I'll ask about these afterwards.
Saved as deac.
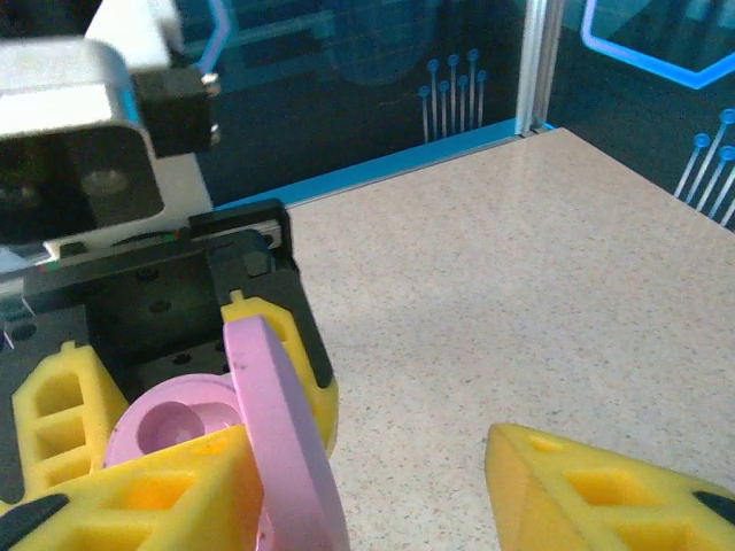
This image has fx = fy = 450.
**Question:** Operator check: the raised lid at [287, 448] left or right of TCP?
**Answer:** left

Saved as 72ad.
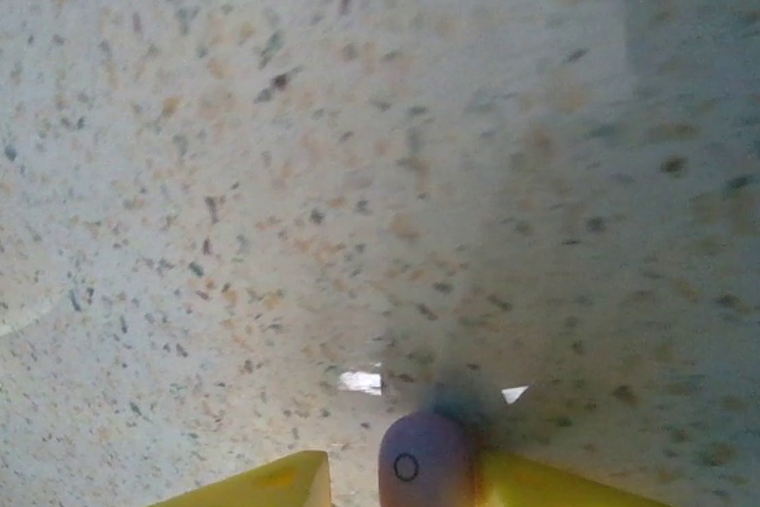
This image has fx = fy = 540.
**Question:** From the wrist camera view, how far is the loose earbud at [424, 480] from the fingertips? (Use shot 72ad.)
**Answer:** 1.4 cm

